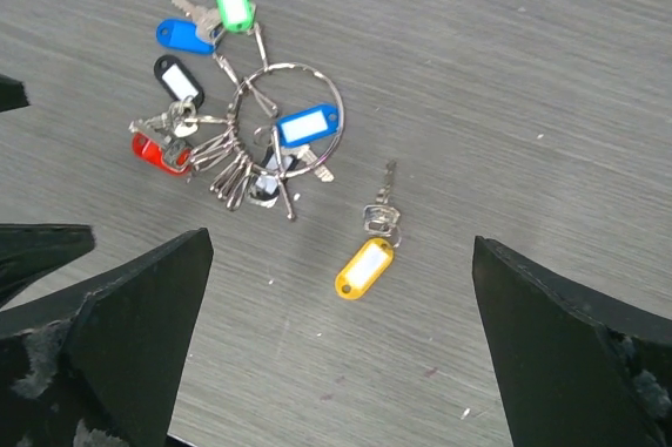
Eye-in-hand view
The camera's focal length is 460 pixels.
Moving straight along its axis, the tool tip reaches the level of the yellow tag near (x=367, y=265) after 80 mm.
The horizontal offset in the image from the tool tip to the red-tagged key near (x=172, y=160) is 124 mm left.
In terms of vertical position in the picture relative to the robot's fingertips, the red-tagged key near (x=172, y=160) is further up.
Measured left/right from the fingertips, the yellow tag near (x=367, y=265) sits 16 mm right.
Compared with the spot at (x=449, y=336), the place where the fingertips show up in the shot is higher.
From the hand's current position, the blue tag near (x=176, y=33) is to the left.
